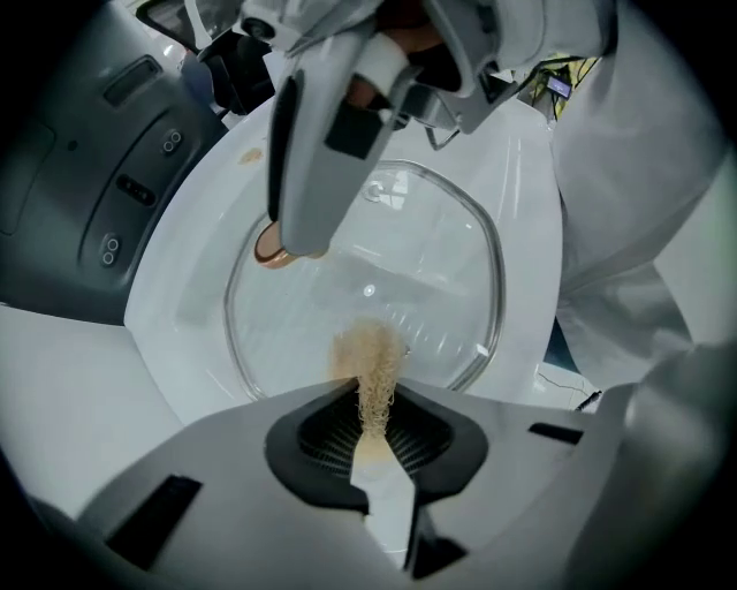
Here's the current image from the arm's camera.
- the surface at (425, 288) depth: 17.5 centimetres
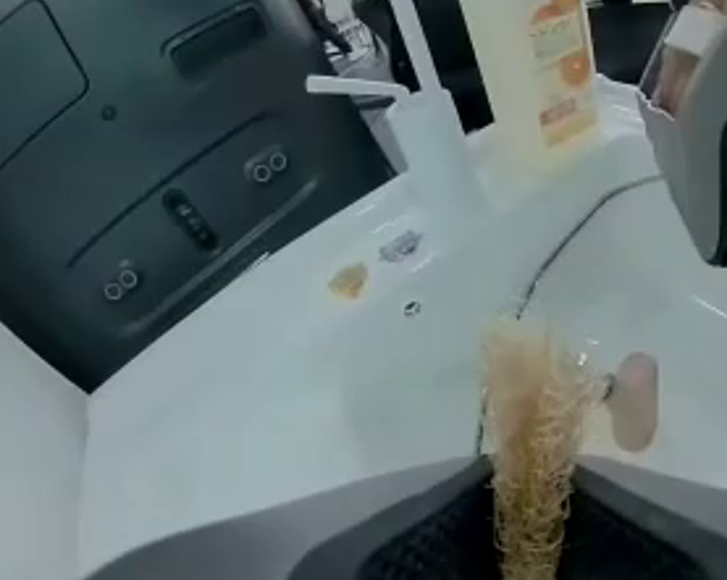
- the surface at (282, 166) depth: 53.0 centimetres
